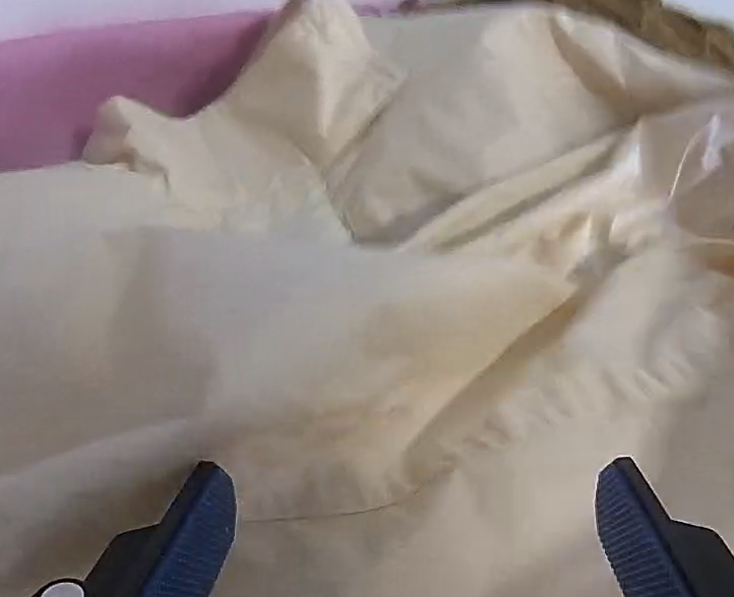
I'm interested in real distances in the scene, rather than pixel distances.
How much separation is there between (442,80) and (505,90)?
0.030m

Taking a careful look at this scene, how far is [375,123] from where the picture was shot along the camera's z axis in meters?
0.283

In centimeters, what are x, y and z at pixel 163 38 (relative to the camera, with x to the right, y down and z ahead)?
(-11.6, -14.5, 31.7)

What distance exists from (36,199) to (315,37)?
143 mm

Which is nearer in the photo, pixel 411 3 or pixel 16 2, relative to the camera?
pixel 16 2

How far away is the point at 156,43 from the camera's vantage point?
0.316m

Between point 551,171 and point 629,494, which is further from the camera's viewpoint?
point 551,171

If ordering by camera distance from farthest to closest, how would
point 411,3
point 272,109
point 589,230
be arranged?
1. point 411,3
2. point 272,109
3. point 589,230

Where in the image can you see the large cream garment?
(374, 366)

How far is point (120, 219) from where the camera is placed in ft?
0.796

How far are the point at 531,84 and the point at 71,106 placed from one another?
0.243 m

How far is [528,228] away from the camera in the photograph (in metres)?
0.241

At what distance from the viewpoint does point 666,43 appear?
370 mm

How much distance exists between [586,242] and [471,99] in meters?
0.086

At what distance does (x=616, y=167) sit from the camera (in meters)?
0.262

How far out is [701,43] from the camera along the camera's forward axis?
395mm

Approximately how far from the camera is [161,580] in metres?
0.079

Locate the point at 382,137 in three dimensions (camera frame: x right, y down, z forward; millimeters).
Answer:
(7, -73, 281)
